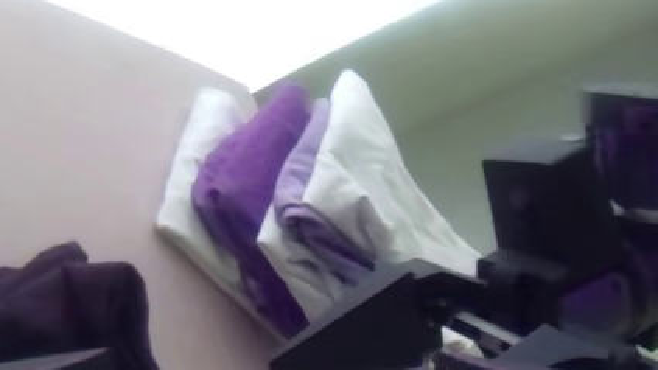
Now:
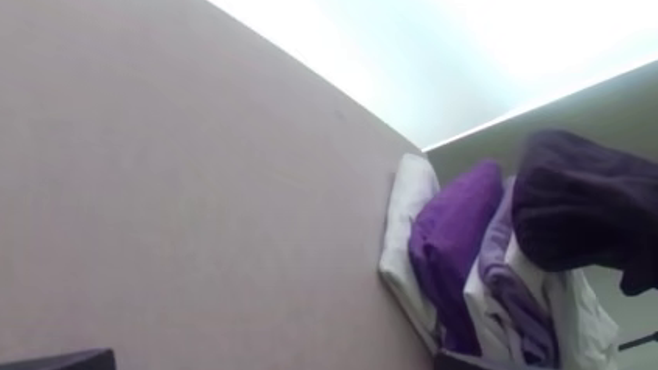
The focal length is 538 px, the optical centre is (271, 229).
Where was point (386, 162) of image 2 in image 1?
[178, 99]
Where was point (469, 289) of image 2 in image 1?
[263, 237]
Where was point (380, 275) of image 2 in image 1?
[157, 230]
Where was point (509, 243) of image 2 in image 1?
[312, 176]
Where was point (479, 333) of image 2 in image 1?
[288, 283]
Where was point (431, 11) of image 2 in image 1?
out of view
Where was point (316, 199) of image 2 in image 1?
[56, 154]
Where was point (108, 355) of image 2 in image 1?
on the gripper
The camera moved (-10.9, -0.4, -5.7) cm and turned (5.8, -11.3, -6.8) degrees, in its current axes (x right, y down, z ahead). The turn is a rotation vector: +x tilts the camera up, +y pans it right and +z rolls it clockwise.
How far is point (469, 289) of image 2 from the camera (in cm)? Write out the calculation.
Match in image 1: (263, 237)
Lens distortion: too large to triangulate
Depth by eye ≈ 46.8 cm
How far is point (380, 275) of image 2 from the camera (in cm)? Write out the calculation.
Match in image 1: (157, 230)
Lens distortion: small
With the camera's turn undone = (157, 230) rotated by (-5.8, 11.3, 6.8) degrees = (262, 277)
Parallax in x = 262 - 380 = -118 px
Pixels from centre = 262 - 271 = -9 px
Depth = (focal length * move right - pixels from centre * move ahead) / parallax = (538 * (-10.9) - (-9) * (-5.7)) / (-118) = (-5864.2 - 51.3) / (-118) = -5915.5 / (-118) = 50.1 cm
